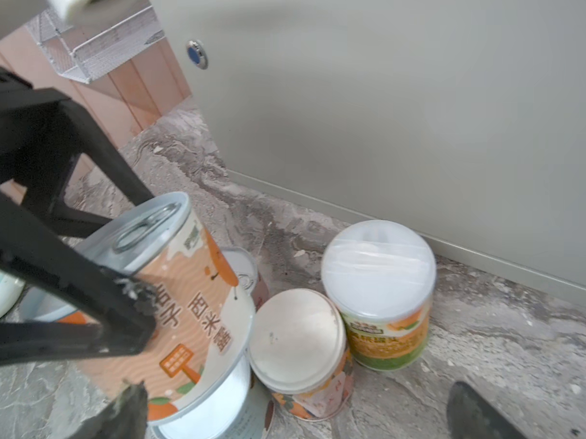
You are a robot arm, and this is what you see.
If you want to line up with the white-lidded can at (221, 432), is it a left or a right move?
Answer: left
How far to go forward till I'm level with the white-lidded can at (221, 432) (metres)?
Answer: 0.060
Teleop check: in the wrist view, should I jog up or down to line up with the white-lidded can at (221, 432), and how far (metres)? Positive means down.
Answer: 0.112
